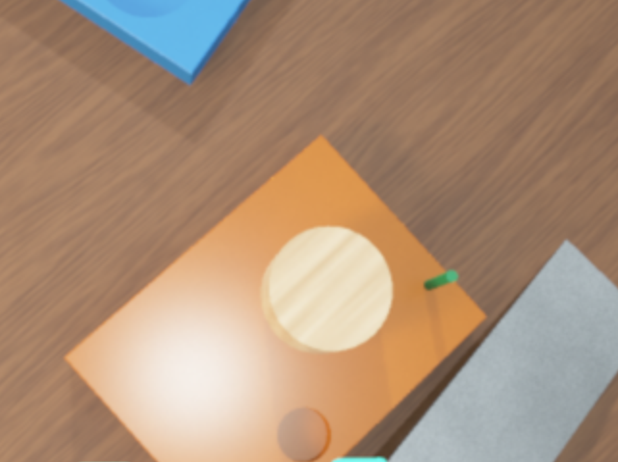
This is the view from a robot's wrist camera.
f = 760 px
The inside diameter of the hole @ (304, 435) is 0.021 metres.
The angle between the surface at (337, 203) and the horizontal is 0 deg.
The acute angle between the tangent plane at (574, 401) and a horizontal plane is 9 deg.
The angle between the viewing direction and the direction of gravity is 16 deg.
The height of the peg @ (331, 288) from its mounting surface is 0.023 metres.
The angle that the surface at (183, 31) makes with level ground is 0 deg.
